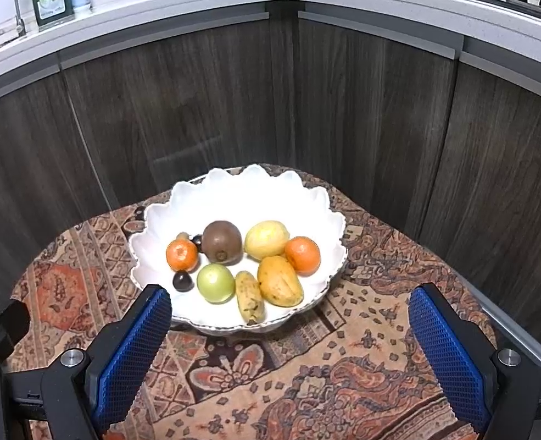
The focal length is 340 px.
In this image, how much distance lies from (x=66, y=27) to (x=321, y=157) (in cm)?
55.3

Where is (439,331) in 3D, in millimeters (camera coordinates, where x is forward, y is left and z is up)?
(90, -50, -35)

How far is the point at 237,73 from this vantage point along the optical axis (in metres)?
0.622

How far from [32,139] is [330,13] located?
56.4cm

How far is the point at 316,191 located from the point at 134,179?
37.6 cm

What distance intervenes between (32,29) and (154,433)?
1032 millimetres

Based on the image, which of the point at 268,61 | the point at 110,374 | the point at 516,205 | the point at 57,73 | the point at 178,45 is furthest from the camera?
the point at 268,61

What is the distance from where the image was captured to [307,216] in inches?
19.37

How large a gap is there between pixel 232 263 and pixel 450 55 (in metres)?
0.397

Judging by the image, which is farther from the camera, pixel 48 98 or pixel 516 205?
pixel 48 98

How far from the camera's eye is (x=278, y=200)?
522mm

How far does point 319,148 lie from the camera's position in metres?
0.691

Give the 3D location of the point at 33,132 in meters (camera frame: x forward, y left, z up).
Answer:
(0.478, 0.422, 0.143)

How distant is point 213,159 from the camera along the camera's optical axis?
2.337 feet

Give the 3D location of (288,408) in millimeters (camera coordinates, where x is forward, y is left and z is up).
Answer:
(323, -16, -203)

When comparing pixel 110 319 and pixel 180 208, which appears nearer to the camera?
pixel 110 319

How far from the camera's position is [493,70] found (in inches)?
11.58

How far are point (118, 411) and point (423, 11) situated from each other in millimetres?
446

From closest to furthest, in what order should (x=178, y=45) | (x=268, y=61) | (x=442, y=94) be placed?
(x=442, y=94) < (x=178, y=45) < (x=268, y=61)

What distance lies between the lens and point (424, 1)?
0.310 metres

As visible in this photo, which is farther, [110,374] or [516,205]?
[516,205]

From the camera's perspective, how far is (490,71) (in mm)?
298

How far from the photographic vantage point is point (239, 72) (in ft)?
2.039
